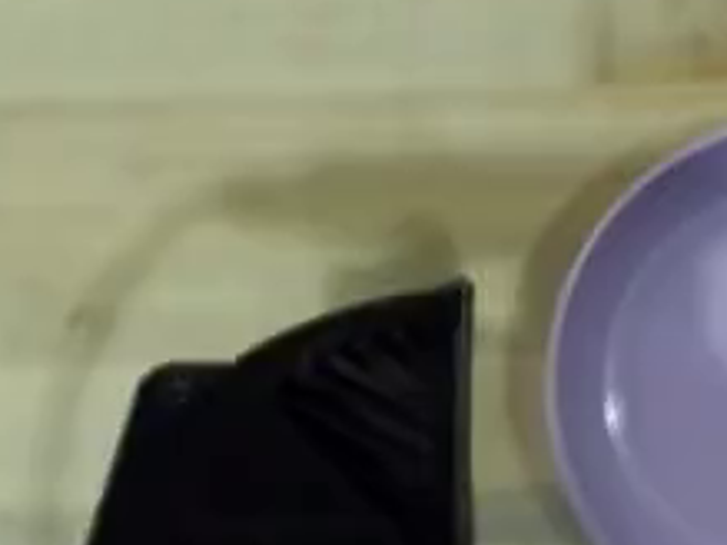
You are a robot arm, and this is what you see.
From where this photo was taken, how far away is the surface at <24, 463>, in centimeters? Approximately 42.4 cm
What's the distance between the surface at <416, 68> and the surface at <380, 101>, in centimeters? Approximately 1.7 cm
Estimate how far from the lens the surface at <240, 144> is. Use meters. Approximately 0.417 m
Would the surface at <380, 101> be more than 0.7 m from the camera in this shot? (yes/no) No
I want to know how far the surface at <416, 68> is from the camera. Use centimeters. Approximately 41.2 cm
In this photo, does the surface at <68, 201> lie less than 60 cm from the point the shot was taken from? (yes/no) Yes
